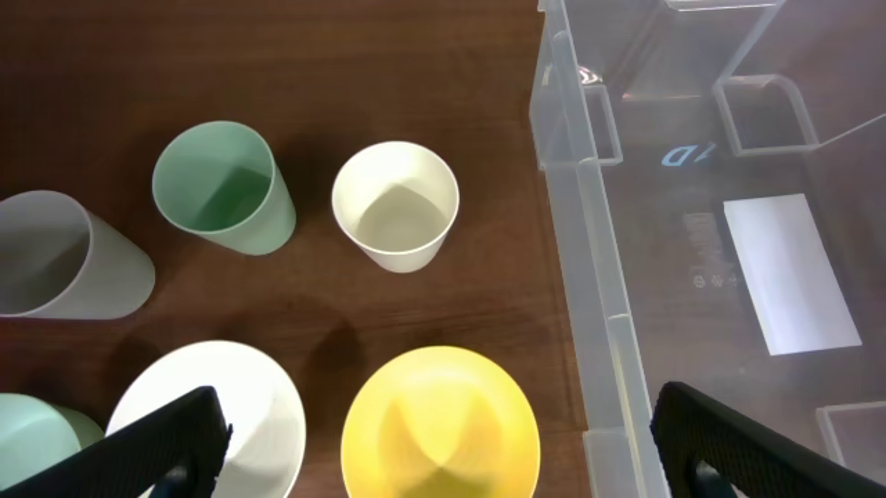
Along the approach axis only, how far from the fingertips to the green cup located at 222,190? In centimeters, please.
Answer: 25.2
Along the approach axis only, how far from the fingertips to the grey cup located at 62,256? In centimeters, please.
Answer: 20.8
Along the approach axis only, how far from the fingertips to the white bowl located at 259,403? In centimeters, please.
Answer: 15.8
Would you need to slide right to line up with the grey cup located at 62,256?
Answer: No.
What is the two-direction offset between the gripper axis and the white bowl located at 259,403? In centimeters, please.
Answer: 12.7 left, 15.8 down
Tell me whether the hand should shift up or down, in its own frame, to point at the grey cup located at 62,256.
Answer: down
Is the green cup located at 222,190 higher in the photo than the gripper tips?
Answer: Yes.
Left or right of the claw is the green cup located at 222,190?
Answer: left
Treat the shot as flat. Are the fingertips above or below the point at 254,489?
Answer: Above.
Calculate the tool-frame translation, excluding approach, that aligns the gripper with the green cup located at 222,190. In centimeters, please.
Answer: 16.8 left, 3.6 down
